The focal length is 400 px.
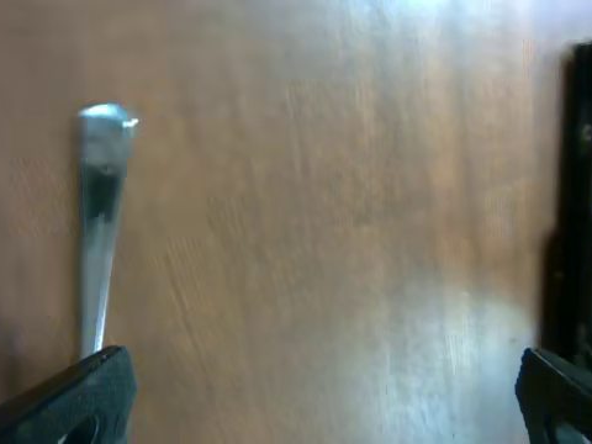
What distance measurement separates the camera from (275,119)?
0.190m

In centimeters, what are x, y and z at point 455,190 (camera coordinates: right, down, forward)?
(9.2, -1.8, 22.5)

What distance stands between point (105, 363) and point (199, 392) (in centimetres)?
15.4

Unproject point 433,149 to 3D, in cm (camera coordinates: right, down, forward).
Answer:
(7.5, -3.9, 21.3)

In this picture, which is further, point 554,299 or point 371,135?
point 554,299

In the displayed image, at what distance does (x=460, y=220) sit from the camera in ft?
0.759

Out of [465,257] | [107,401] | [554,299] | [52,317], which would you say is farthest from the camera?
[554,299]

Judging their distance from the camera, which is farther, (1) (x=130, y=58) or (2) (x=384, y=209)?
(2) (x=384, y=209)

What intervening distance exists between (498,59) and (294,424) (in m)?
0.244

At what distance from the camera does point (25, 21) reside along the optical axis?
0.158 metres

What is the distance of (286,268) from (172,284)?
58 millimetres

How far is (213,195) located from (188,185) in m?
0.013

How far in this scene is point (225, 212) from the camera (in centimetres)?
19.8

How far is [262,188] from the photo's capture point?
0.199 meters

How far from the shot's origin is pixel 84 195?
0.181m

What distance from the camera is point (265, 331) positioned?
0.224 metres

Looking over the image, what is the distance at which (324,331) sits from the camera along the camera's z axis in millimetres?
233
